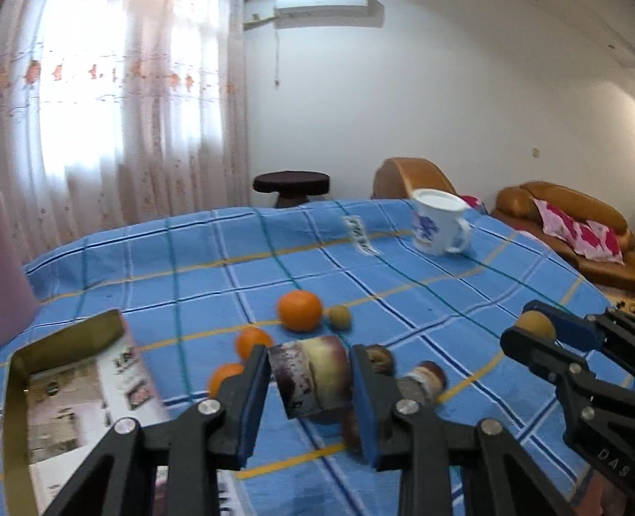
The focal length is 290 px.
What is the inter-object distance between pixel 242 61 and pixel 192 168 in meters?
1.20

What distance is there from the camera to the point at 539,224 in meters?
1.92

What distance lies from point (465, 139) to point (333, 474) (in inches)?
109.36

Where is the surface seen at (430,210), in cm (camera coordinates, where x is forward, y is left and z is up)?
(44.3, -18.6, 8.0)

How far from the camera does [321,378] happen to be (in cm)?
10.2

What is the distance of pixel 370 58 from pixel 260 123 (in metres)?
1.17

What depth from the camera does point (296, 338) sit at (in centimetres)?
27.9

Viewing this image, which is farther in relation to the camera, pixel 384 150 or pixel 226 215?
pixel 384 150

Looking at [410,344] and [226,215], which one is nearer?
[410,344]

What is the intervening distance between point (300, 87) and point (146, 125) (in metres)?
1.56

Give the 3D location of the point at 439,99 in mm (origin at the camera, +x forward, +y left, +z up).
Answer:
(2116, -1097, 1438)

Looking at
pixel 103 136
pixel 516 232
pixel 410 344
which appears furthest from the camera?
pixel 103 136

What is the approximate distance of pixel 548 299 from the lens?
319 mm

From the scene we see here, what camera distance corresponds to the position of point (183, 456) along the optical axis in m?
0.05

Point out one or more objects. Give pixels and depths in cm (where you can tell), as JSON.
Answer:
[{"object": "dark fruit", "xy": [382, 359], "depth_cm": 22.8}, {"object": "dark stool", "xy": [291, 183], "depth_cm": 205.8}, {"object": "blue checked tablecloth", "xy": [410, 298], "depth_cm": 34.5}, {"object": "white mug", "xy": [439, 228], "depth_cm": 45.1}, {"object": "open tin box", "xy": [69, 410]}, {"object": "small green fruit", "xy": [338, 317], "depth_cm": 29.0}]

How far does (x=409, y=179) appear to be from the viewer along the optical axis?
1391 mm

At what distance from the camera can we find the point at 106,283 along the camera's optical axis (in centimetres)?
34.7

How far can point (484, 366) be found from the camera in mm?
230
